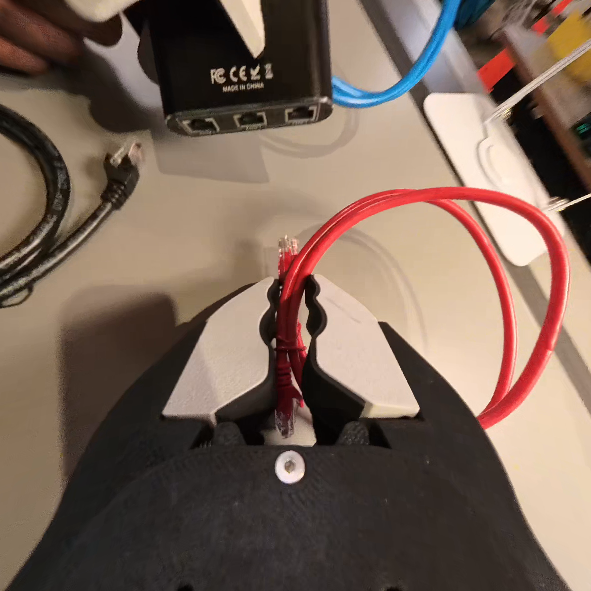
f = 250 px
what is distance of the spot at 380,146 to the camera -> Approx. 0.240 m.
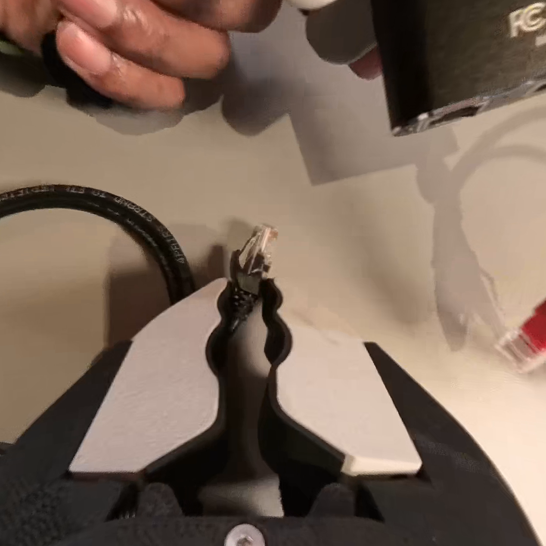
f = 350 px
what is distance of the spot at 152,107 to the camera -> Approx. 0.137 m.
